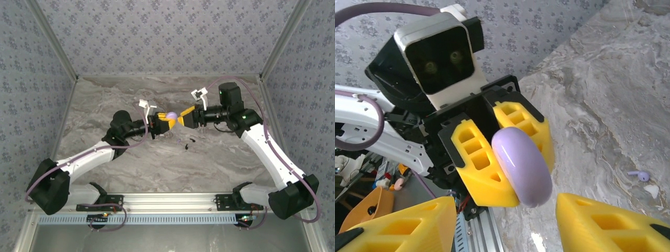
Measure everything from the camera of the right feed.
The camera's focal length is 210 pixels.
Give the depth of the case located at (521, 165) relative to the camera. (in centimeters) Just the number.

10.5

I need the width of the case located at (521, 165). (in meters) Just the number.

0.022

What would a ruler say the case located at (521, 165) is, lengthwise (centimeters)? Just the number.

4.6

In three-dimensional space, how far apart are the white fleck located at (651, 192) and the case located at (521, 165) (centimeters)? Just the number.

32.7

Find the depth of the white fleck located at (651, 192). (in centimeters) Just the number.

32.3

